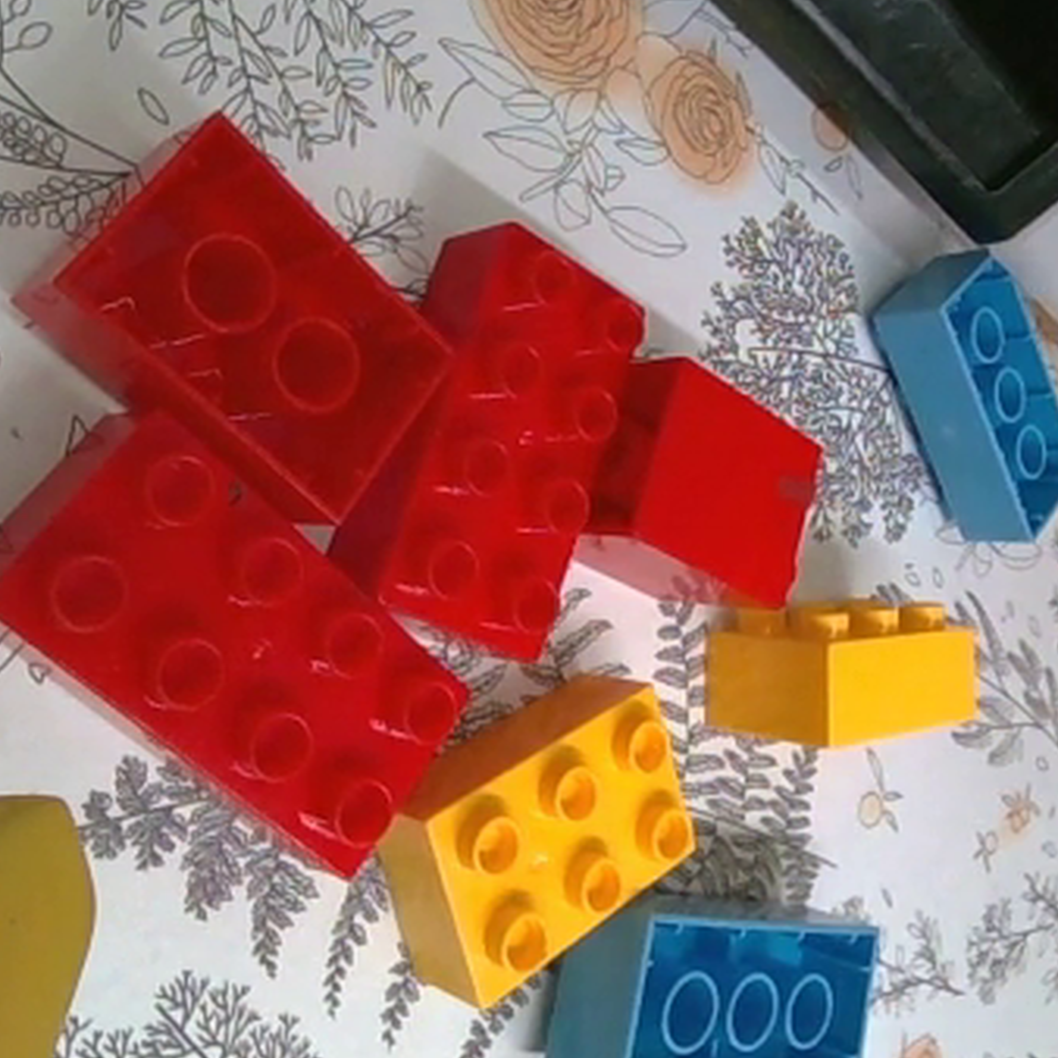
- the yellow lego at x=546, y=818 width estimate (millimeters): 34
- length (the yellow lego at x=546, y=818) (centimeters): 5.2
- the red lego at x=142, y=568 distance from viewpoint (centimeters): 15.0
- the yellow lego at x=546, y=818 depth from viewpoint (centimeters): 19.0
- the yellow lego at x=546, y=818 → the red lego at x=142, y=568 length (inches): 3.0
